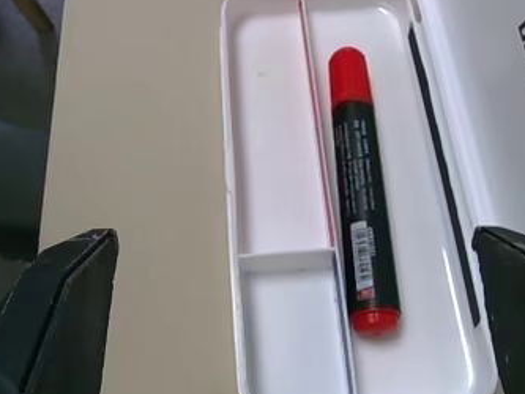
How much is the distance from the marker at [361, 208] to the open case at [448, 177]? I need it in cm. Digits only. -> 4.1
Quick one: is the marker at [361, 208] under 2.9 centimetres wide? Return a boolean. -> True
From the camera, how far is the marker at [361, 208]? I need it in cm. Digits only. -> 23.1
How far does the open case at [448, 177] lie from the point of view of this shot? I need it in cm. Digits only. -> 24.5
